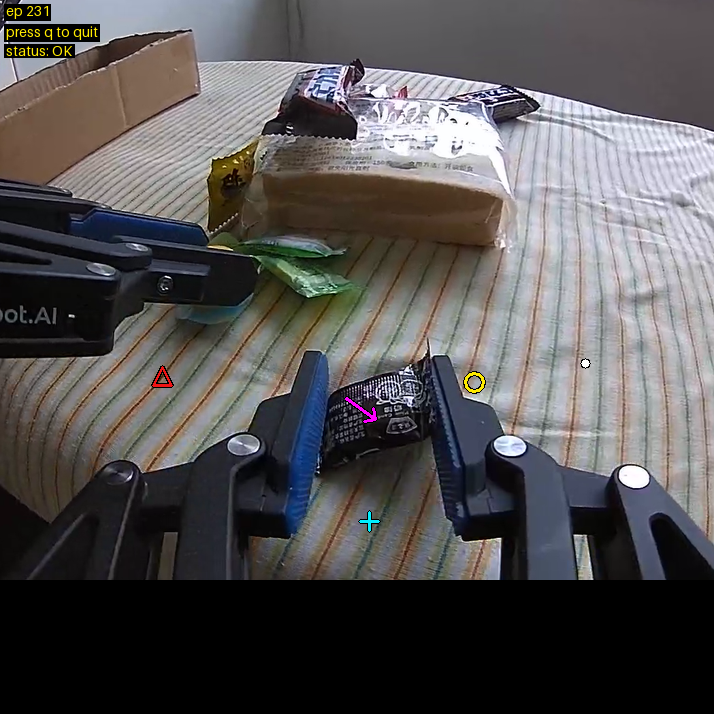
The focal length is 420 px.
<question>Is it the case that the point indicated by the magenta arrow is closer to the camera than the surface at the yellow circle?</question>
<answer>yes</answer>
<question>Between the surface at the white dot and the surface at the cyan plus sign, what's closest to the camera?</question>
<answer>the surface at the cyan plus sign</answer>
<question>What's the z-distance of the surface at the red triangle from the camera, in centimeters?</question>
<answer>13.2 centimeters</answer>
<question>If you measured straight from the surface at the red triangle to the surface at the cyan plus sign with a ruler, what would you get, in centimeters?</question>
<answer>8.3 centimeters</answer>
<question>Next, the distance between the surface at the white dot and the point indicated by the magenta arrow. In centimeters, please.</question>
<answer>7.9 centimeters</answer>
